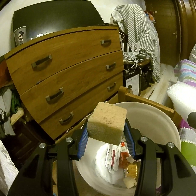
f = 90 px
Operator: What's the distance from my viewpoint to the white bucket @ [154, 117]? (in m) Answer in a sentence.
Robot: In camera coordinates, the white bucket @ [154, 117] has a depth of 0.231 metres.
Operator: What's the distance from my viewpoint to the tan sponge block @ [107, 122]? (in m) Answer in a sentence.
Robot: In camera coordinates, the tan sponge block @ [107, 122] has a depth of 0.095 metres.
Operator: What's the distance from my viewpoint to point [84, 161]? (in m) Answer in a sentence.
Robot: In camera coordinates, point [84, 161] has a depth of 0.198 metres.
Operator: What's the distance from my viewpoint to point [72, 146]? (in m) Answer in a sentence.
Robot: In camera coordinates, point [72, 146] has a depth of 0.073 metres.
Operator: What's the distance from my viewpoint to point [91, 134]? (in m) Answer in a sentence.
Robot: In camera coordinates, point [91, 134] has a depth of 0.105 metres.
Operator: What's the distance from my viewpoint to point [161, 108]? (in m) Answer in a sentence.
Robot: In camera coordinates, point [161, 108] has a depth of 0.245 metres.
